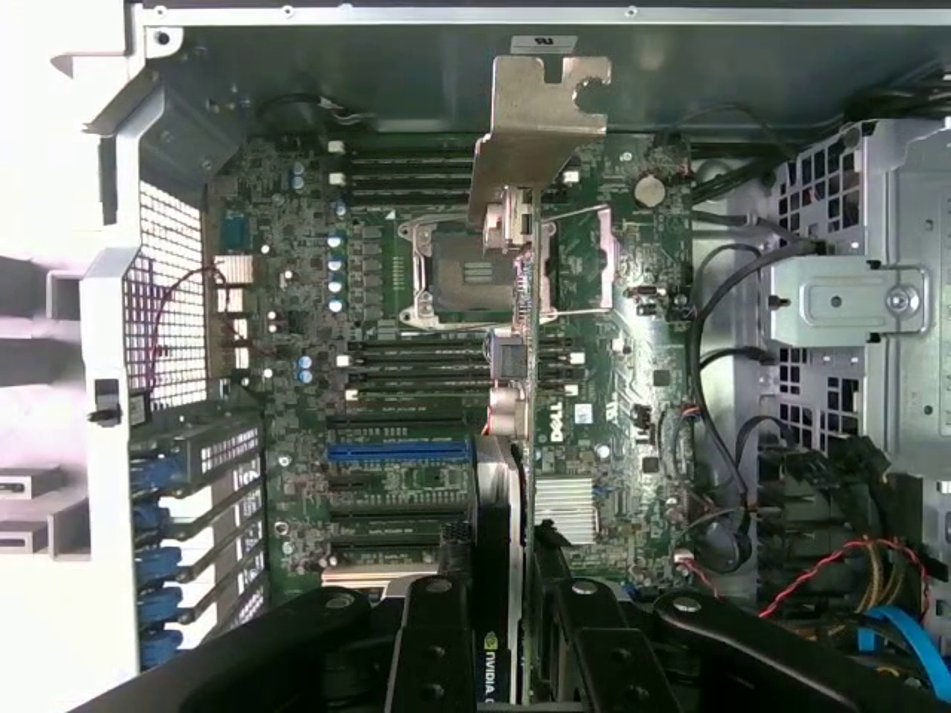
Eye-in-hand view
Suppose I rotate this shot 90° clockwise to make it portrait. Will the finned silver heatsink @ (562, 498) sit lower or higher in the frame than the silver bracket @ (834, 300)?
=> higher
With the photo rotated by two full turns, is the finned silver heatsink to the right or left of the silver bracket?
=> left
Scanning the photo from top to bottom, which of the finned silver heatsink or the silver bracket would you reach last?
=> the finned silver heatsink
